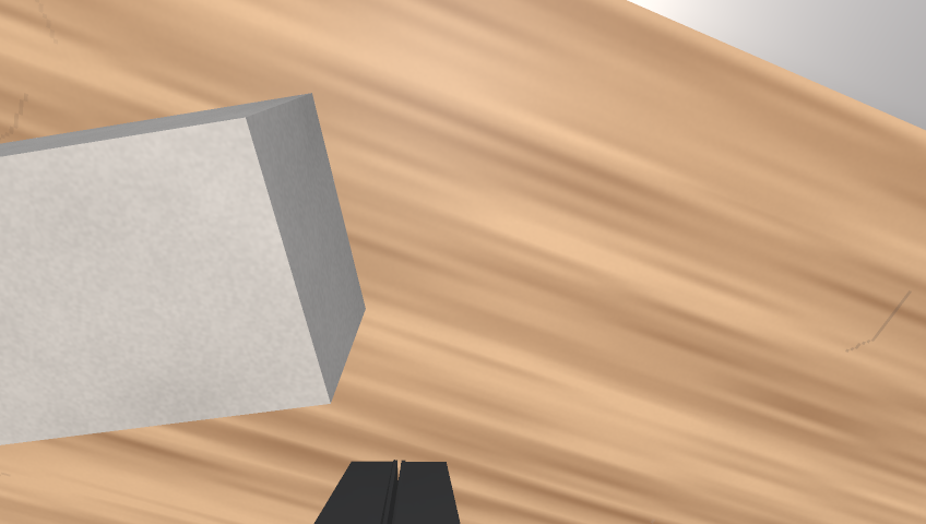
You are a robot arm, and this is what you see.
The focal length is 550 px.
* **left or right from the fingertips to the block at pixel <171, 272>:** left
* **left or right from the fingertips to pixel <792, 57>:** right
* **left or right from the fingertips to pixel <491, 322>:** right
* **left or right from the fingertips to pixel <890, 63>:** right
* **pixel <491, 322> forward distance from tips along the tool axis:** 2.3 cm
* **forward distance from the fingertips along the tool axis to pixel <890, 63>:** 2.3 cm
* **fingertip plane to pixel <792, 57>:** 2.3 cm
